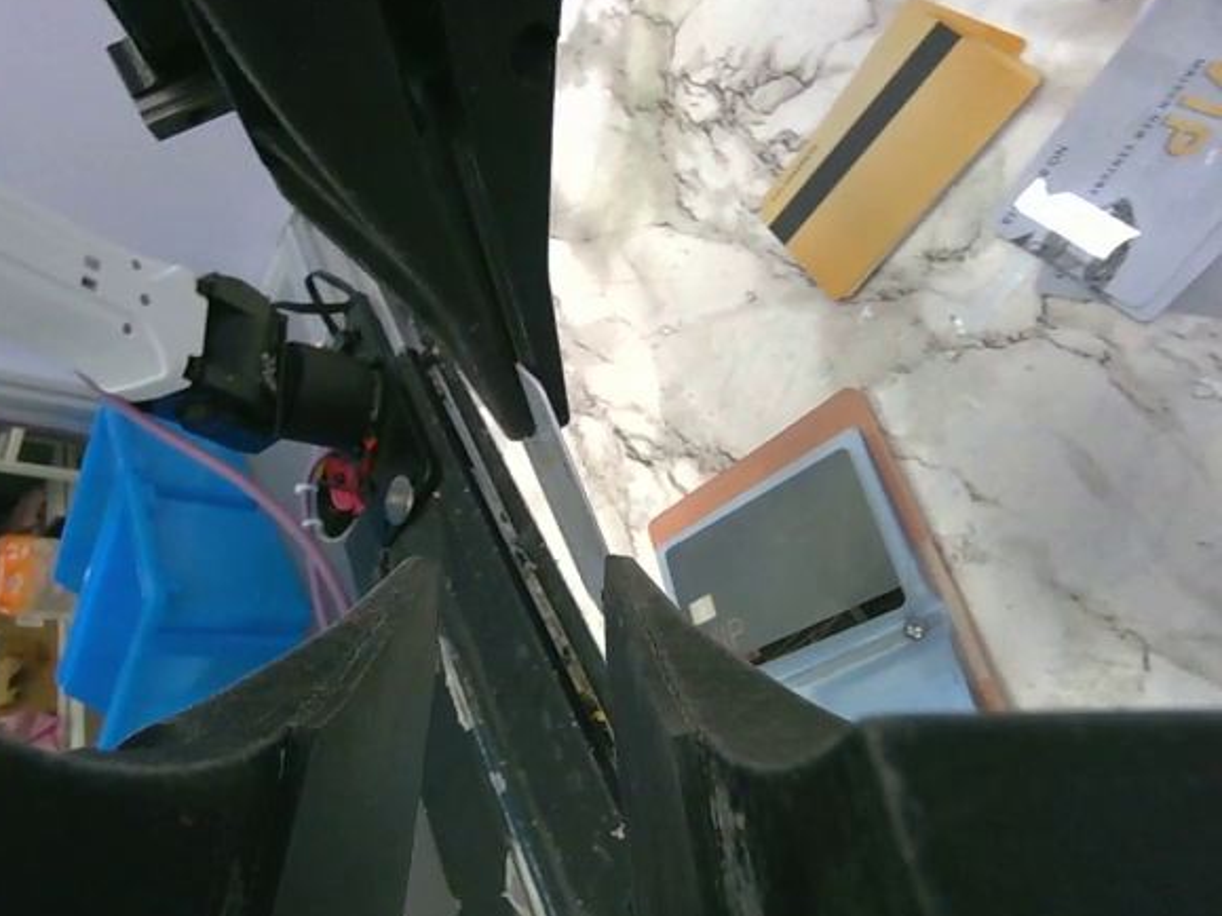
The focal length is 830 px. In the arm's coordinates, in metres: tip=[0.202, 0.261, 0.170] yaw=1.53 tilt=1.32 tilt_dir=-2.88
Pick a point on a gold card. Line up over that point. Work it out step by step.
Gold card: pixel (942, 79)
Going straight down, the gripper lands at: (927, 626)
Error right in the image: about 0.033 m
Error up in the image: about 0.173 m
Image right, in the arm's axes = (cos(yaw), sin(yaw)) = (cos(1.53), sin(1.53)) = (0.041, 0.999)
Image up, in the arm's axes = (-sin(yaw), cos(yaw)) = (-0.999, 0.041)
Move = error right * image right + error up * image up = 0.033 * (0.041, 0.999) + 0.173 * (-0.999, 0.041) = (-0.171, 0.040) m
Goal = tip + move = (0.202, 0.261) + (-0.171, 0.040) = (0.031, 0.301) m
Length of the move = sqrt((-0.171)^2 + 0.040^2) = 0.176 m
Lined up before the move (within 0.02 m)? 0.176 >= 0.02, so no
